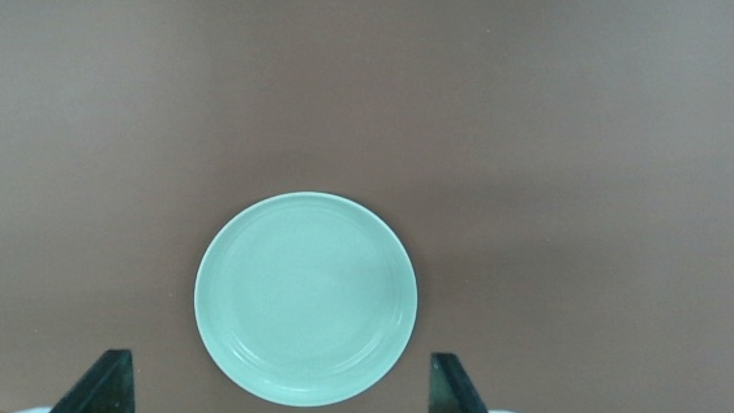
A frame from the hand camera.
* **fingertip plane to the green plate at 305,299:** 0.300 m
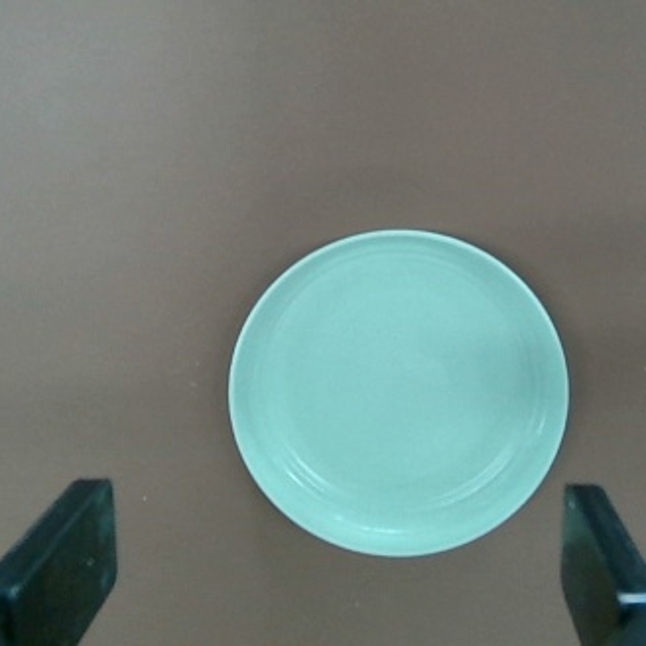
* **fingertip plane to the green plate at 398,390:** 0.297 m
